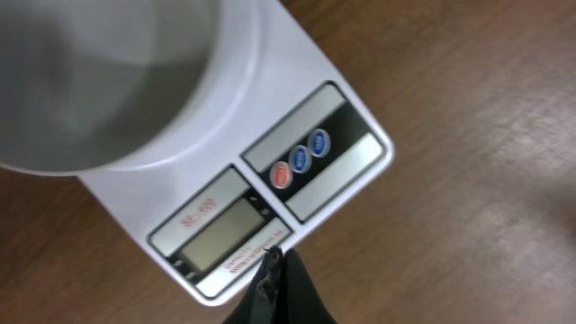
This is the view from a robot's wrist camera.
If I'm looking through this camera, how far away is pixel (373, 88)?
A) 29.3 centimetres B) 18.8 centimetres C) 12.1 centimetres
B)
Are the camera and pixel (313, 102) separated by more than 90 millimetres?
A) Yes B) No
A)
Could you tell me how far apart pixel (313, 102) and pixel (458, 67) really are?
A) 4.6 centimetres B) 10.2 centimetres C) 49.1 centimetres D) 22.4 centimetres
B)
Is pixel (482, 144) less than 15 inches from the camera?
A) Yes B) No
A)
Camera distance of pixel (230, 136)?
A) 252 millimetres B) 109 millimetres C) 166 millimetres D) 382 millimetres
C)
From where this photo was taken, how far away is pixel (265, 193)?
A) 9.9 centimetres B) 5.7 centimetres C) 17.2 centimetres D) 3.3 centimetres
C)
